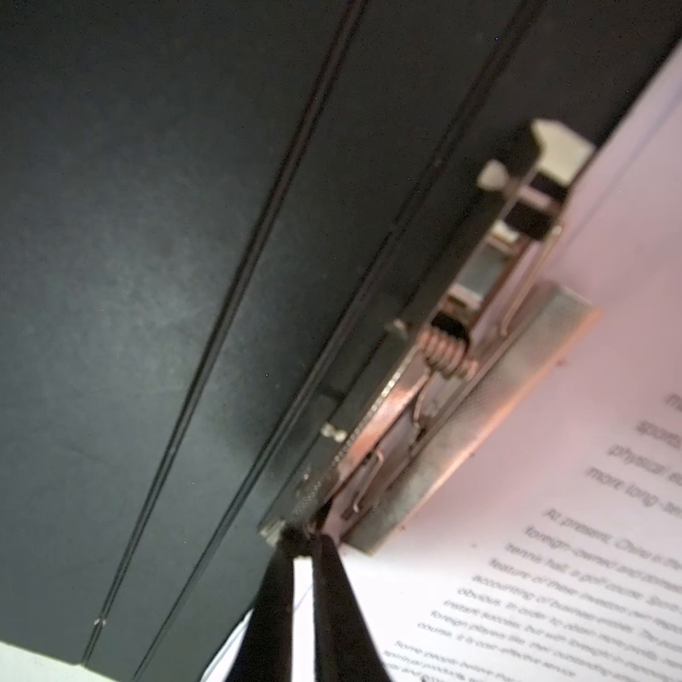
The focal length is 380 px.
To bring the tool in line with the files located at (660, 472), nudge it right.
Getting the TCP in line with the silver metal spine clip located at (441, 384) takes three centimetres right and five centimetres up.
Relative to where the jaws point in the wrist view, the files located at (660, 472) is three centimetres up.
